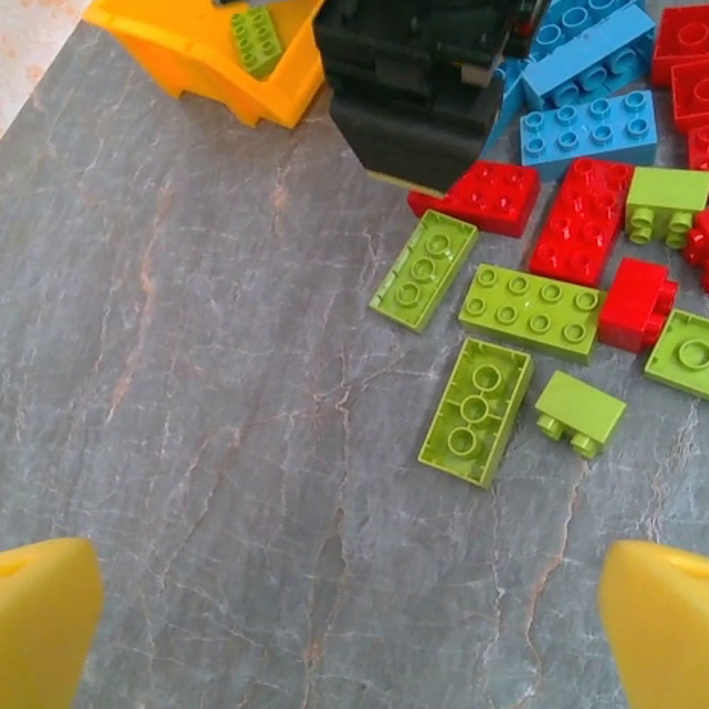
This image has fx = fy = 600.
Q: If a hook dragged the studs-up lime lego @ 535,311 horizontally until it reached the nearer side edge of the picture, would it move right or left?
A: right
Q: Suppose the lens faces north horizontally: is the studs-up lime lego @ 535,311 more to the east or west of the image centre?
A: east
